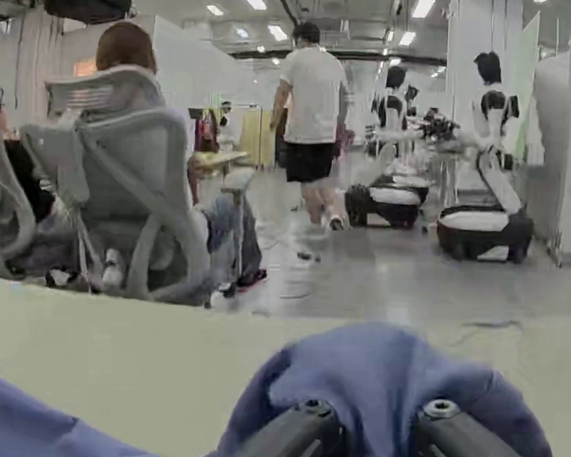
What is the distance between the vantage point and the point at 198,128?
1716 mm

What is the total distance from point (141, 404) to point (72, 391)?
5.40 inches

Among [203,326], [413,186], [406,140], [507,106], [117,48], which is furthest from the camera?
[413,186]

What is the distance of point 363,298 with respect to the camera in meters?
2.008

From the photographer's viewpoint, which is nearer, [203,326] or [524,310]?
[203,326]

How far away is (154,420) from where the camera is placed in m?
0.509

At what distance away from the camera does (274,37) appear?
7.584 m

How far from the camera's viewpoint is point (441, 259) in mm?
2564

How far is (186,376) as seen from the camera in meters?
0.622

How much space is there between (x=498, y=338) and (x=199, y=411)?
1.902ft

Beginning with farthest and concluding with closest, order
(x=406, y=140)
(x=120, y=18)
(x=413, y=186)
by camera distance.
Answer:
(x=120, y=18) → (x=413, y=186) → (x=406, y=140)

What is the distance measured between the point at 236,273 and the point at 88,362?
2.416ft

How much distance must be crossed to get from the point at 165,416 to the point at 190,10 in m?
8.353

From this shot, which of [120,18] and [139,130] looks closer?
[139,130]

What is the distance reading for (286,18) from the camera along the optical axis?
726.6 cm

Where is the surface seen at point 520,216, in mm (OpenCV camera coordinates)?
(1652, -82, 2313)

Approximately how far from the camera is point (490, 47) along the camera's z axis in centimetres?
454.7

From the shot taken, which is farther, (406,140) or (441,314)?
(406,140)

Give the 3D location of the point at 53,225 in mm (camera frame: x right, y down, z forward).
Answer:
(-1005, -9, 1465)

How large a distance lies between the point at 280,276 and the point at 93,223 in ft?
4.754

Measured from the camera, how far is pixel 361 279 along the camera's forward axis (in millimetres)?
2266

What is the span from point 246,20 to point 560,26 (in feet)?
20.868

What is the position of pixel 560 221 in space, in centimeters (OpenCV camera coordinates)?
(201.0, -4.2, 227.3)
